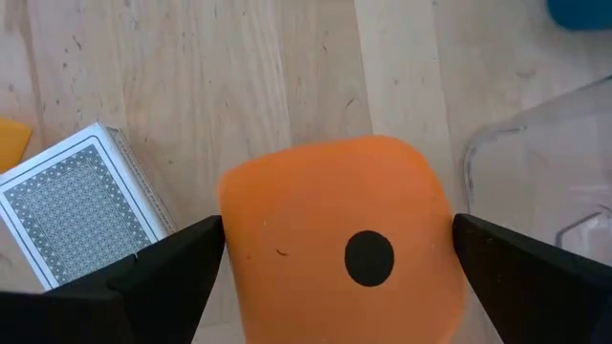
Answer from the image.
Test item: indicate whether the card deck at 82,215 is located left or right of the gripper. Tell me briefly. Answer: Left.
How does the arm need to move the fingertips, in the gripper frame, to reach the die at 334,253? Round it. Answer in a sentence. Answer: The move is 0cm left, 0cm down and 1cm back.
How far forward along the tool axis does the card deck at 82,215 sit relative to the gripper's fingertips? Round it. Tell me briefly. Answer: 4cm forward.
